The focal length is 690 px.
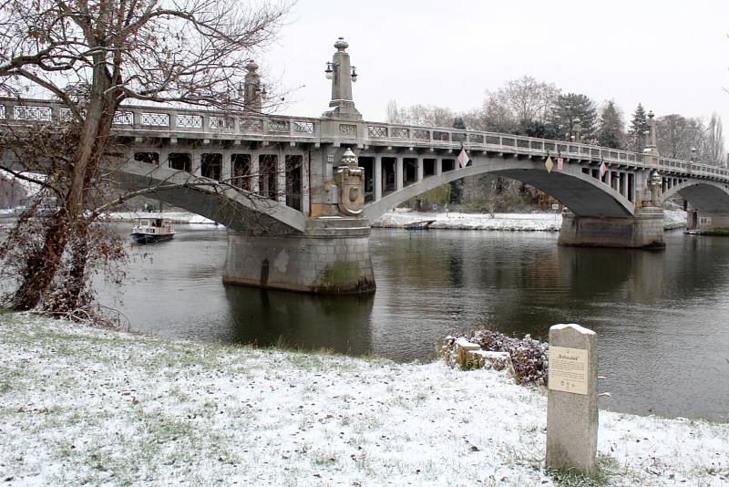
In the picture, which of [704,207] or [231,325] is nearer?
[231,325]

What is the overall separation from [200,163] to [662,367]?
14.9 metres

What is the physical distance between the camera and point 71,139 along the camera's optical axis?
14.8m

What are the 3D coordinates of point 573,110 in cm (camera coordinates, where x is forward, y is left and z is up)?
(7712, -2333, 1479)

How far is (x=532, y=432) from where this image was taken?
6.96 metres

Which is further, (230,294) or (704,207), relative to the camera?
(704,207)

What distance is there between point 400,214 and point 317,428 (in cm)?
7024

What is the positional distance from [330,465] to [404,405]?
210cm

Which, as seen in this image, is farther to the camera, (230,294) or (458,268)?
(458,268)

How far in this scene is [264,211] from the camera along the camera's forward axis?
76.7 ft

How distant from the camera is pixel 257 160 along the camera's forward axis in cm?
2361

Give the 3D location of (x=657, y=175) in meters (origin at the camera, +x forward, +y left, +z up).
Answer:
(51.59, -21.86, 5.07)

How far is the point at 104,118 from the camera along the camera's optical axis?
14.3 meters

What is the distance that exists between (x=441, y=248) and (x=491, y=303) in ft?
74.2

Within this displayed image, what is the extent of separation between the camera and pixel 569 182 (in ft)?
144

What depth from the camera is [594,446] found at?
5.72 m

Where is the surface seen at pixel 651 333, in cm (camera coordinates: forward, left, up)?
(1984, -825, -258)

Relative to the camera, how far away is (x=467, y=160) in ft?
105

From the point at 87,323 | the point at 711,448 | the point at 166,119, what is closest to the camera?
the point at 711,448

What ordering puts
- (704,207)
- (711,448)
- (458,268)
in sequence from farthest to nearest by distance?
1. (704,207)
2. (458,268)
3. (711,448)

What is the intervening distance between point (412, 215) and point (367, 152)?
48.6 metres

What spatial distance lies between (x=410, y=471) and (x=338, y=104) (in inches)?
849

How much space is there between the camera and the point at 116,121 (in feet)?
63.6
